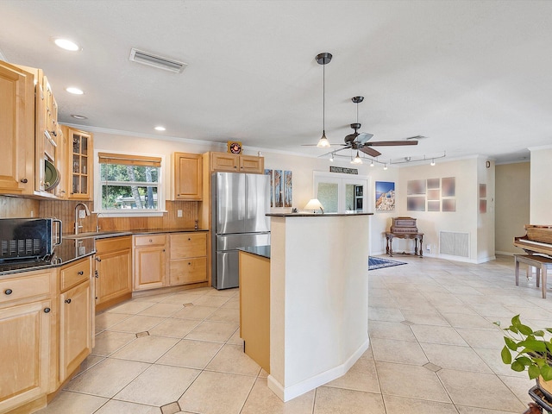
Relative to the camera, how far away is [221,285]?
433 cm

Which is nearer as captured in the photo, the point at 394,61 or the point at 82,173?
the point at 394,61

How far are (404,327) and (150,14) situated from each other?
3.49m

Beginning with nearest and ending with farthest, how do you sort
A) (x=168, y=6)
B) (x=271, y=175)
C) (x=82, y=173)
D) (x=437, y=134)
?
(x=168, y=6)
(x=82, y=173)
(x=437, y=134)
(x=271, y=175)

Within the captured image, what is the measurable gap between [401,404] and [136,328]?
2.57 metres

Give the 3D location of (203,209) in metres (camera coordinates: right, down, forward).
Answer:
(-1.21, 0.04, 4.71)

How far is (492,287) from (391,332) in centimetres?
270

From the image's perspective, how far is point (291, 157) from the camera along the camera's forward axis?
607 cm

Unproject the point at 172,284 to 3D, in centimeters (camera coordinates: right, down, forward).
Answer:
(-157, 117, 422)

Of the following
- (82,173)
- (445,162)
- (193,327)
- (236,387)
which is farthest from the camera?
(445,162)

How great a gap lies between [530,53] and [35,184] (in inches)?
150

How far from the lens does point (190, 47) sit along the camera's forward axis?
2092 millimetres

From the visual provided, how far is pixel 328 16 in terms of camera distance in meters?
1.75

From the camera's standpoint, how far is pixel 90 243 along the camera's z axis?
255cm

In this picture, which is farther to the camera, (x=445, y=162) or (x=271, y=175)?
(x=445, y=162)

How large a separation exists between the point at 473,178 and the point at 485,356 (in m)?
5.16

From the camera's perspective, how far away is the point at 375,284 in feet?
15.0

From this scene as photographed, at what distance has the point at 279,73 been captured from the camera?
98.5 inches

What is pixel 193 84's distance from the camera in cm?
274

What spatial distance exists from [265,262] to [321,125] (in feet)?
8.69

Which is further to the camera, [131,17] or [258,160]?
[258,160]

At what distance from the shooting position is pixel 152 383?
2033 mm

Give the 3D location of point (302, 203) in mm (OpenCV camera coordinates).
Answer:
(588, -67, 6238)
